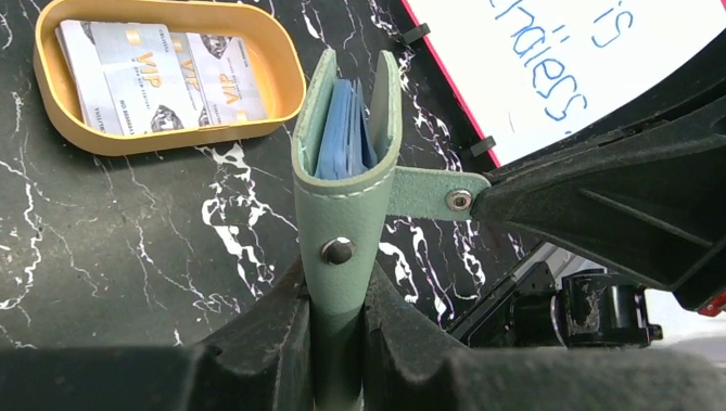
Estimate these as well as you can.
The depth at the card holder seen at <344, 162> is 9.5 centimetres.
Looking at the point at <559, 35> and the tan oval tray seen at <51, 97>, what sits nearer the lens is the tan oval tray seen at <51, 97>.
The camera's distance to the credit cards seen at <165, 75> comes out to 33.5 centimetres.
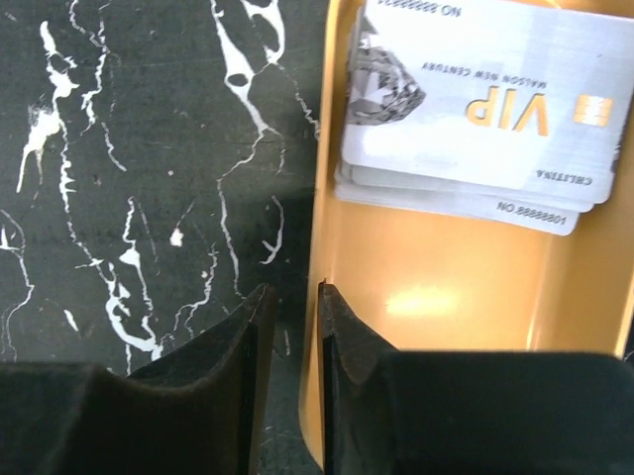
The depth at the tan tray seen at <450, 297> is 17.1 centimetres.
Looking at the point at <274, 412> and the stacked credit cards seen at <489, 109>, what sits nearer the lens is the stacked credit cards seen at <489, 109>.
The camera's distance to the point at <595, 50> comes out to 12.8 centimetres.
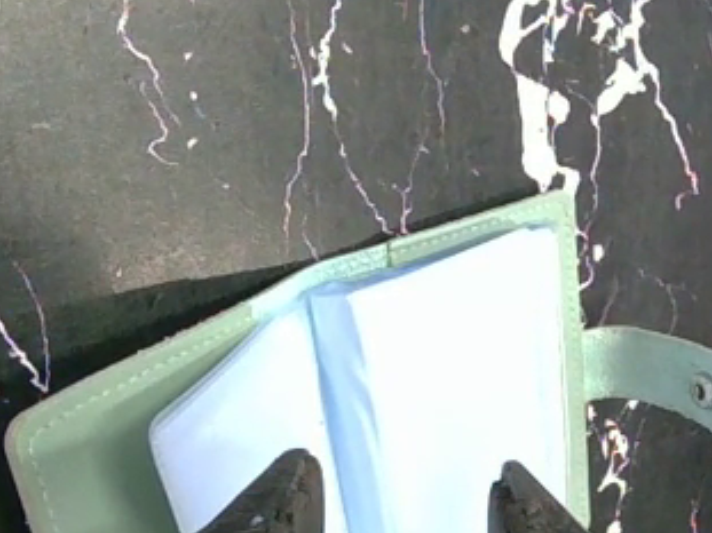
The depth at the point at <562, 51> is 25.3 centimetres.
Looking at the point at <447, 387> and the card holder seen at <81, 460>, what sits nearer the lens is the card holder seen at <81, 460>.
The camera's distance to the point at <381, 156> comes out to 22.7 centimetres.
